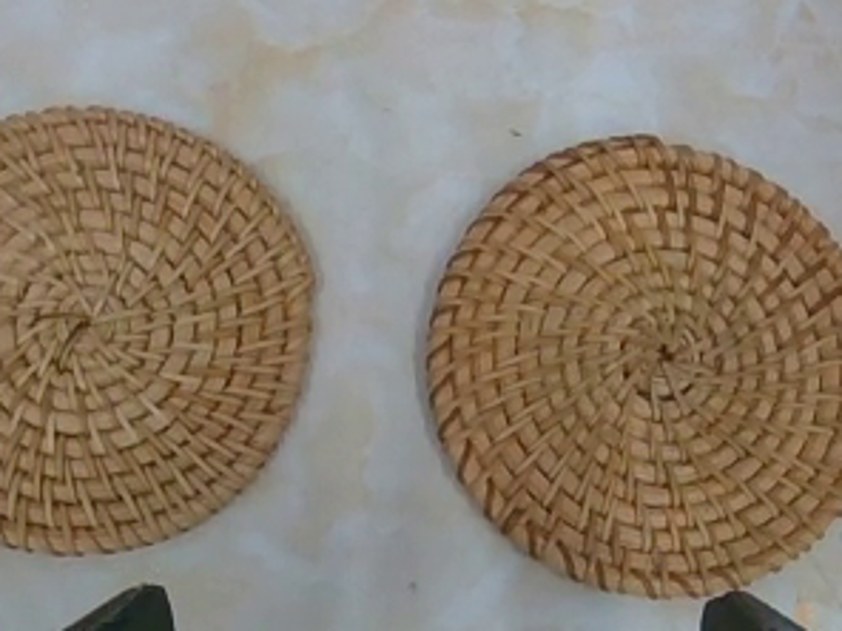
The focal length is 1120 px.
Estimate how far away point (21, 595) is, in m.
0.23
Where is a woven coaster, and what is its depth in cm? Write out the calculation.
Pixel: (658, 385)
Edges: (557, 566), (753, 174)
Apparent span = sqrt((753 - 557)**2 + (566 - 174)**2) = 438 px
True span ~ 10.5 cm
Depth = focal length * true span / apparent span = 1120 * 10.5 / 438 = 26.8 cm
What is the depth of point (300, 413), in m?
0.25
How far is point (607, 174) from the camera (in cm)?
25.8
